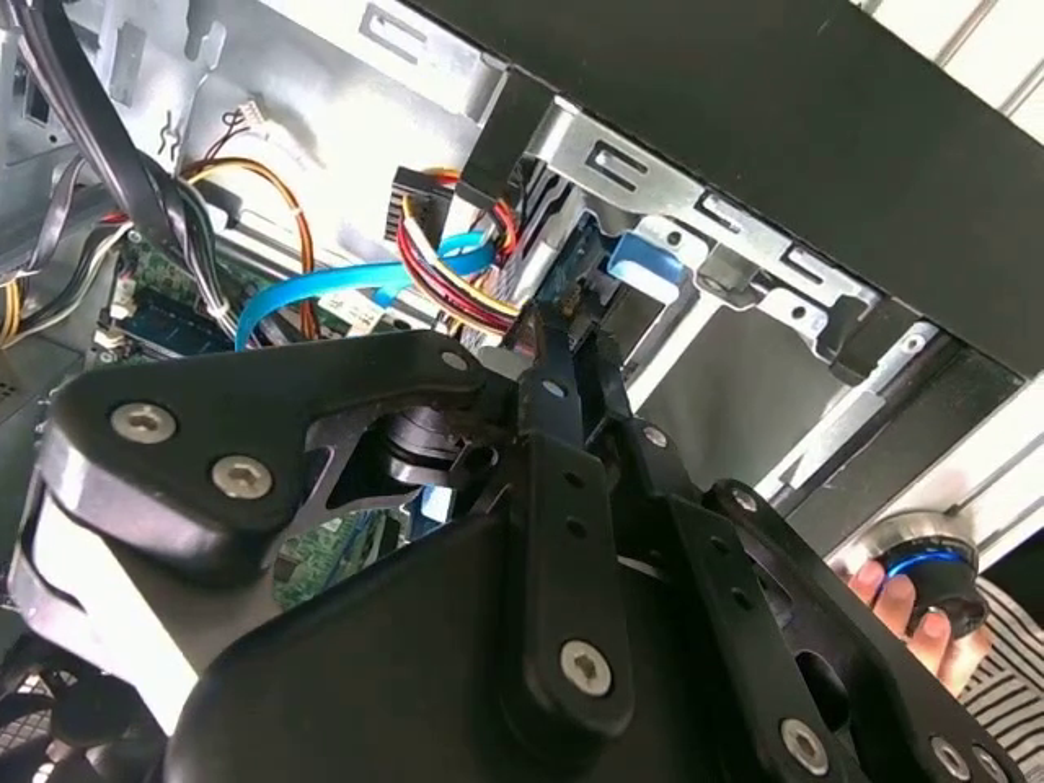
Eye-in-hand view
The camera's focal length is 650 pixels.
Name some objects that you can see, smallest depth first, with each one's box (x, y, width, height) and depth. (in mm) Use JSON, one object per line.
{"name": "black cable bundle", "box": [3, 0, 234, 338], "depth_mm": 193}
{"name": "blue flat cable", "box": [235, 232, 259, 119], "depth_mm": 209}
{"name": "orange wire", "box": [184, 157, 136, 182], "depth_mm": 269}
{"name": "white wire connector", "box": [238, 100, 30, 29], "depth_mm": 276}
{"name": "green circuit board", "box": [130, 245, 219, 91], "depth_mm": 303}
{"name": "black cable bundle", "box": [20, 225, 97, 108], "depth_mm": 305}
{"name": "green circuit board", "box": [274, 512, 113, 96], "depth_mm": 403}

